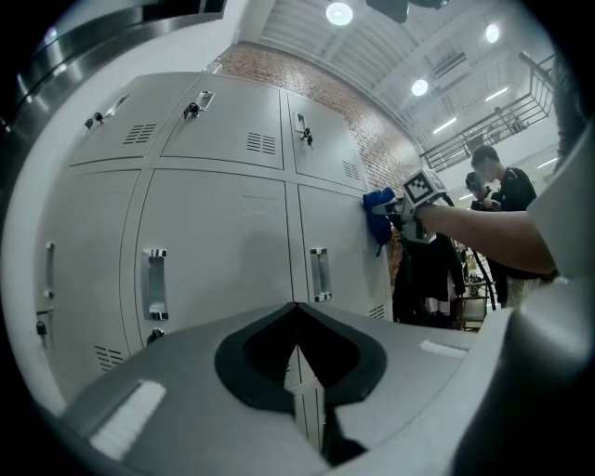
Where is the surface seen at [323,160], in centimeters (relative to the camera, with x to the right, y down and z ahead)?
(7.4, -22.0, 36.9)

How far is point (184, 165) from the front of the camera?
0.203 m

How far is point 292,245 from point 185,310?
8.21 inches

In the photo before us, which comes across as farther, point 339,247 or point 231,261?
point 339,247

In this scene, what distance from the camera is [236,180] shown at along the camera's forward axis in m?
0.244

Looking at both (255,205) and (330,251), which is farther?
(330,251)

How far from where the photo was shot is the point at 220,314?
18.3 cm

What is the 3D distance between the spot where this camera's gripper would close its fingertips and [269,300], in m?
0.135

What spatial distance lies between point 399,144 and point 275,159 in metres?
4.263

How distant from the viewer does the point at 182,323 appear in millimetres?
154

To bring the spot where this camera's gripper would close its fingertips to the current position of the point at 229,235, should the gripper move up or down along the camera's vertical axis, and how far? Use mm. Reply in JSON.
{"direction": "up", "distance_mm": 56}

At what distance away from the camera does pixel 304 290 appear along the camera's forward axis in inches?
9.92

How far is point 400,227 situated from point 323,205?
23.3 centimetres

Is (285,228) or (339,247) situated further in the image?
(339,247)

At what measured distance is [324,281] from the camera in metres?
0.276

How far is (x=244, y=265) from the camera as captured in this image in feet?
0.713

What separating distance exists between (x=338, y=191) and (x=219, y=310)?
0.371 m

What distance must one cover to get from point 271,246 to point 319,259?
103 millimetres

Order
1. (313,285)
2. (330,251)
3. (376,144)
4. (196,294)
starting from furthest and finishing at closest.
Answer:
(376,144) → (330,251) → (313,285) → (196,294)

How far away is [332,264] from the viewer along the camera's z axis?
29.4cm

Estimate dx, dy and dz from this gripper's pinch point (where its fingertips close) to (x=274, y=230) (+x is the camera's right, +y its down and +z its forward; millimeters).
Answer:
(-51, -66, 145)

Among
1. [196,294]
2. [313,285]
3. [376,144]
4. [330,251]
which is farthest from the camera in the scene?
[376,144]

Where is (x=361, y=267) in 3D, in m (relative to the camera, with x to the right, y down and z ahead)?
(0.158, 0.076, 0.330)

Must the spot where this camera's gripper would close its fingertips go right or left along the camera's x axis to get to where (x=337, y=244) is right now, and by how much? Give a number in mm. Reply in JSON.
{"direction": "right", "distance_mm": 83}

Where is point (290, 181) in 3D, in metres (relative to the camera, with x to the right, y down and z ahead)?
(-0.016, -0.122, 0.297)

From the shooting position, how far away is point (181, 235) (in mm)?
183

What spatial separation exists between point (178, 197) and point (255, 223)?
5.64 inches
